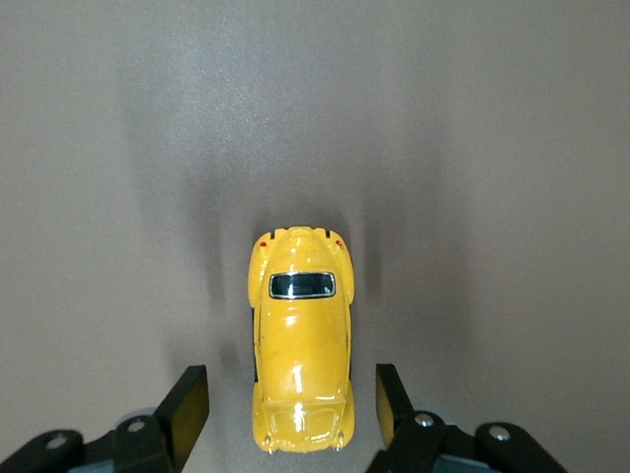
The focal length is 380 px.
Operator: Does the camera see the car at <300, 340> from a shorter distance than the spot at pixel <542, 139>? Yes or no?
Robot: yes
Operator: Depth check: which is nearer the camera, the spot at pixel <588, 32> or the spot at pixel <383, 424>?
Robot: spot at pixel <383, 424>
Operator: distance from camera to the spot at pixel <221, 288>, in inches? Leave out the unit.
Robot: 7.3
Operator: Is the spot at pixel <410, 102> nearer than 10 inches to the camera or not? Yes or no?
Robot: yes
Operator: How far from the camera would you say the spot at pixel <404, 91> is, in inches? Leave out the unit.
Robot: 6.9
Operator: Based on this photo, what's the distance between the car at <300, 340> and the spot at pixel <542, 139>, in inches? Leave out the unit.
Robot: 5.9
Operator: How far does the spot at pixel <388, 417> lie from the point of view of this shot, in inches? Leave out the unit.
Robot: 5.0
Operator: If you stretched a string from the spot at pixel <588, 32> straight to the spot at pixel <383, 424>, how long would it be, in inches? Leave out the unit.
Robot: 7.8
